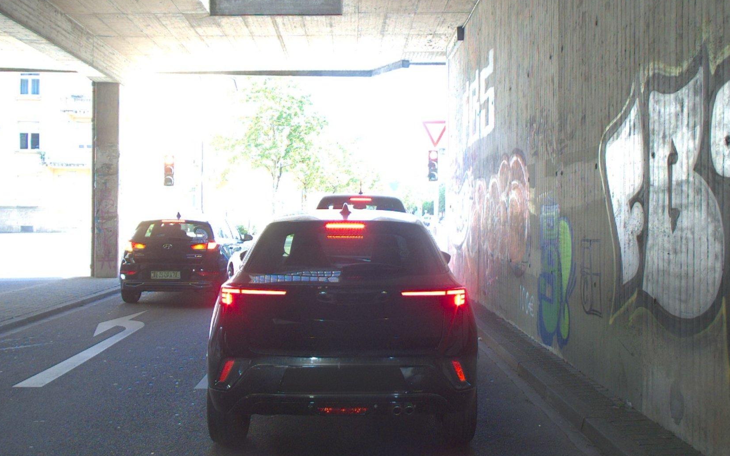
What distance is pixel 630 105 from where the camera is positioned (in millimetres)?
5615

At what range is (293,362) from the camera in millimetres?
4432

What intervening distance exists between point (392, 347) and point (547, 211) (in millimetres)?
4173

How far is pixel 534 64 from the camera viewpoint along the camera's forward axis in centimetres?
848

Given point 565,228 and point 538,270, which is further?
point 538,270

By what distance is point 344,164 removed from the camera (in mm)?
77343

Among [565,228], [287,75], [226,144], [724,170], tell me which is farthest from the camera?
[226,144]

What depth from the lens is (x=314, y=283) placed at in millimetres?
4311

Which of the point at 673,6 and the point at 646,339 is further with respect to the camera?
the point at 646,339

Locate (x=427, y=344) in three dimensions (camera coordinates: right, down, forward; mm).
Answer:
(373, 655, 4233)

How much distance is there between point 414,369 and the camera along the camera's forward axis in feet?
14.1

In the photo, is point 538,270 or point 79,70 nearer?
point 538,270

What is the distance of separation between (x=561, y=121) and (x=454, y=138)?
24.9 feet

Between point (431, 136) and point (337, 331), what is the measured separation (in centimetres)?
1576

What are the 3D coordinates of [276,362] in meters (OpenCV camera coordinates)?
(-0.54, 0.79, 4.42)

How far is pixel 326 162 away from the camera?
61090 mm

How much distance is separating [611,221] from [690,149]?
1473 mm

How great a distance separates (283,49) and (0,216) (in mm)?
39087

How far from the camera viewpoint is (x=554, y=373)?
669cm

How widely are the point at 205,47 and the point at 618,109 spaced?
10863mm

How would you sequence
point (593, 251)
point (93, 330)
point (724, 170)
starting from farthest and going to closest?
point (93, 330) → point (593, 251) → point (724, 170)

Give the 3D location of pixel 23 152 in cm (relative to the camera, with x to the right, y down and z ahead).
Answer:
(-2245, -476, 4742)

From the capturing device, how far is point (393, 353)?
431 centimetres
